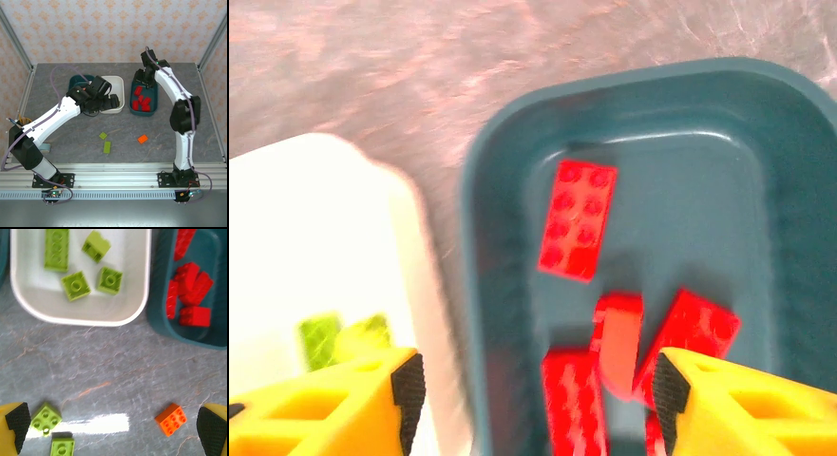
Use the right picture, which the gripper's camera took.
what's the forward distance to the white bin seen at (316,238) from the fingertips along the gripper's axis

0.180 m

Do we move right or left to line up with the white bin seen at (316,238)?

Left

